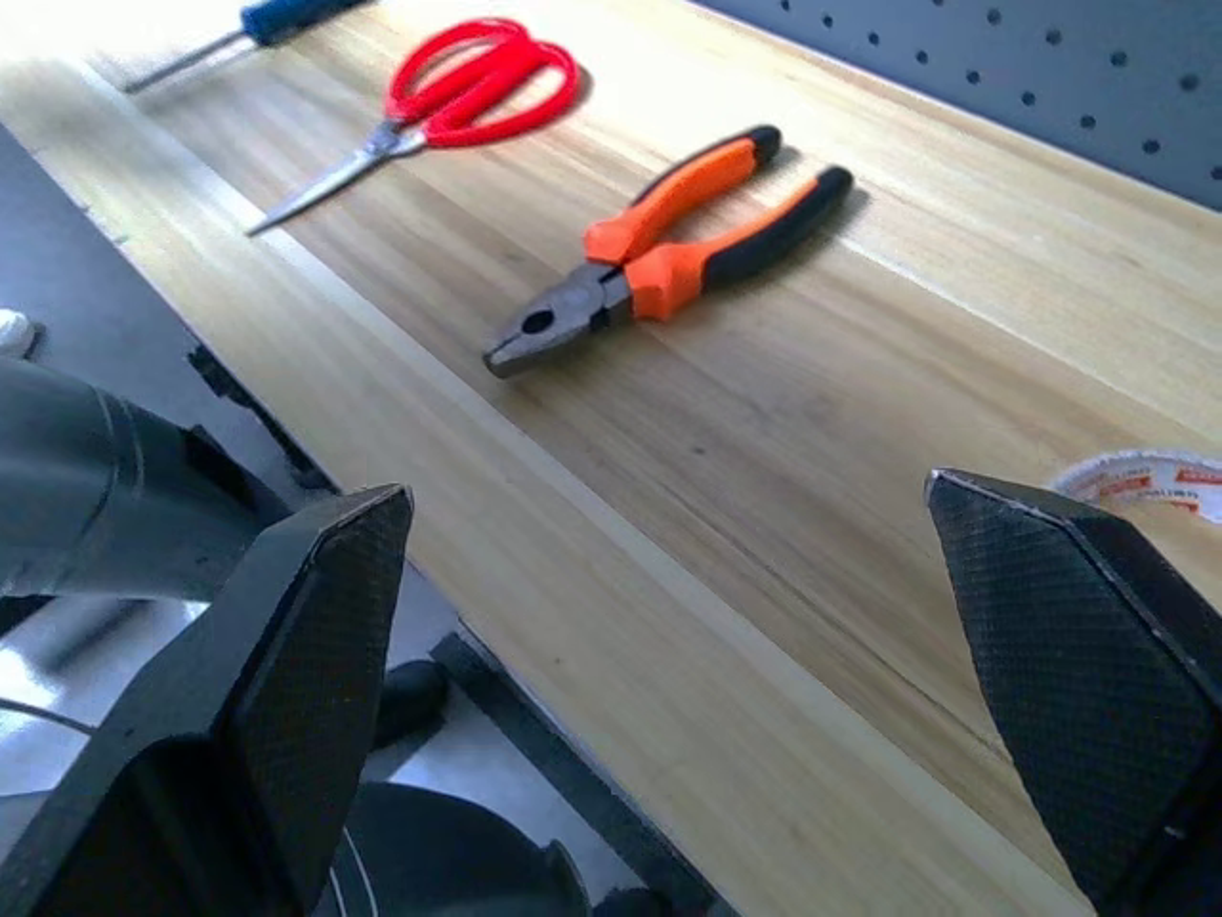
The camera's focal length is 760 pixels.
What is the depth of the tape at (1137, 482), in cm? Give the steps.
Real size ≈ 1.5 cm
Endpoints: (1135, 502), (1143, 449)
Size in the image = √((1143 - 1135)² + (502 - 449)²) = 54 px
Distance from the camera = focal length × real size / size in the image = 760 × 1.5 / 54 = 21.1 cm
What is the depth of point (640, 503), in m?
0.218
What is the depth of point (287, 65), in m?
0.385
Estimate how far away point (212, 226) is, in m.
0.314
